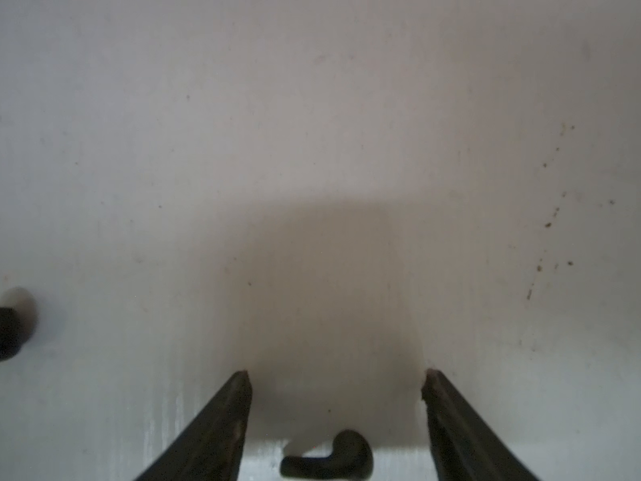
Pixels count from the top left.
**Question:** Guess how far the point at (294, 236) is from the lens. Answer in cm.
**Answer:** 9.7

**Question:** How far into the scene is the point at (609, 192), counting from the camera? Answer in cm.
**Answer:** 9.5

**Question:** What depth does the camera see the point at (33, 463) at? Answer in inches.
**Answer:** 3.9

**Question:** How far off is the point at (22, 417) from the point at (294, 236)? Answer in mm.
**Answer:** 107

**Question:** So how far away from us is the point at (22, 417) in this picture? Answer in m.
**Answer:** 0.100

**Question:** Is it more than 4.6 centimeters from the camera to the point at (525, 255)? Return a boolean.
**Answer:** True

